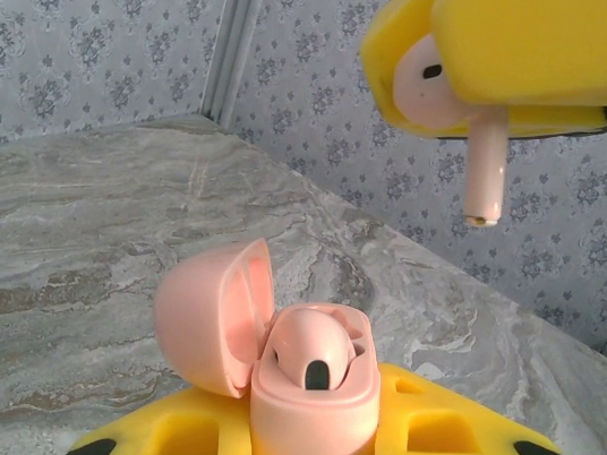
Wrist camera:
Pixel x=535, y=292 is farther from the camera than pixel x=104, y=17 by 0.112 meters.
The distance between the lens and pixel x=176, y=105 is 0.724 meters.
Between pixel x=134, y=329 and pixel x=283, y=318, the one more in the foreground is pixel x=283, y=318.
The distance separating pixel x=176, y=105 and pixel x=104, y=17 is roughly 0.201 meters.
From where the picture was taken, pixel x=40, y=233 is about 0.393 meters away.
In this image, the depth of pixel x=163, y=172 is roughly 0.548 meters.
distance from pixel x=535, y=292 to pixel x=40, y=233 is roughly 0.634 meters
